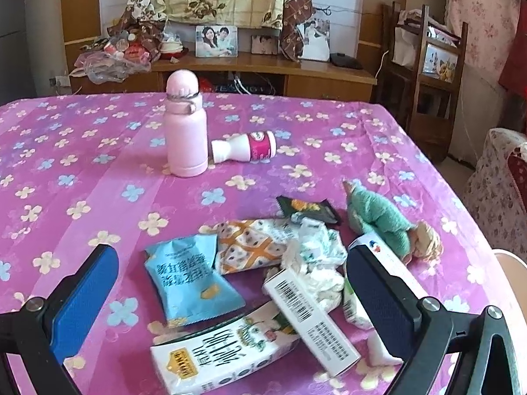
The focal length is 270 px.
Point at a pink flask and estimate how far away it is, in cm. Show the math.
Position in the image: (186, 117)
Edges: (163, 124), (206, 122)
Apparent size = √((206 − 163)² + (124 − 122)²) = 43 px
Real size ≈ 6.4 cm
Depth = focal length × real size / apparent size = 270 × 6.4 / 43 = 40.2 cm
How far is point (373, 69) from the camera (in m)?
1.55
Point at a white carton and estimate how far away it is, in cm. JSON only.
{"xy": [317, 330], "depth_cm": 17.5}
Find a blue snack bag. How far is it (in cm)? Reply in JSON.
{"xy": [193, 293], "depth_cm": 24.6}
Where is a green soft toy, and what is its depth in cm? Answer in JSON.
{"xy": [370, 212], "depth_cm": 30.9}
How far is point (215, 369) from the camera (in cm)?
16.5
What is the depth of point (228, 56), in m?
1.49
